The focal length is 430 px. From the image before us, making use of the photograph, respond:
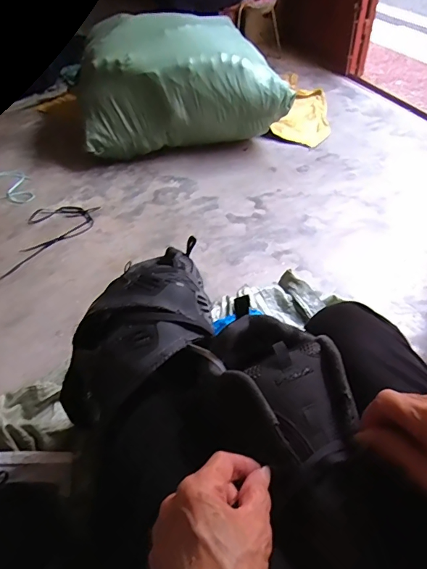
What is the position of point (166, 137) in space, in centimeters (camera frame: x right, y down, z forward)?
(-17.5, -54.6, 159.3)

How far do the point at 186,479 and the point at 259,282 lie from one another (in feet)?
2.867

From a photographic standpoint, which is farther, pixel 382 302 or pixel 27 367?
pixel 382 302

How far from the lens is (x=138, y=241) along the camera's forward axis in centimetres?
131.0

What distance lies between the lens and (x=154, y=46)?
1.451 metres

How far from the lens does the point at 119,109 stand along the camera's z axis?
1502mm

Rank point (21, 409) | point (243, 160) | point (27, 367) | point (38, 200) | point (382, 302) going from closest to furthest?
1. point (21, 409)
2. point (27, 367)
3. point (382, 302)
4. point (38, 200)
5. point (243, 160)

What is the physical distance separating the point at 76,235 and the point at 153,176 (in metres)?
0.398

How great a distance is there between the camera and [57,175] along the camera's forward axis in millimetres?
1587

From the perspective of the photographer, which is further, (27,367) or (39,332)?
(39,332)

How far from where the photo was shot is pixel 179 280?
1.573ft

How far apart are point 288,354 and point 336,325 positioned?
0.091m

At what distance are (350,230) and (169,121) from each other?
74.4cm

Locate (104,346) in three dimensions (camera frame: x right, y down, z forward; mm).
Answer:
(-108, 62, 426)

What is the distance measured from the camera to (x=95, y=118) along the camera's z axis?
1.514 m

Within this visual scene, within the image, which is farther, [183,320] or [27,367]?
[27,367]

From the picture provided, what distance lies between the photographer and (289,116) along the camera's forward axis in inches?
73.52

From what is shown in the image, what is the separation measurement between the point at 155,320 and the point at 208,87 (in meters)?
1.252

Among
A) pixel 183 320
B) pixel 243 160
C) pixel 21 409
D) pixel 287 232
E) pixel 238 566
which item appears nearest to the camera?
pixel 238 566

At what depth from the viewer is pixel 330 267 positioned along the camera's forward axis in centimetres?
119.9

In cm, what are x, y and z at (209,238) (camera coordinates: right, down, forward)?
(-1.1, -14.0, 129.6)

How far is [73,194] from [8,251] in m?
0.306

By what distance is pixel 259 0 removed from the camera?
7.168 ft
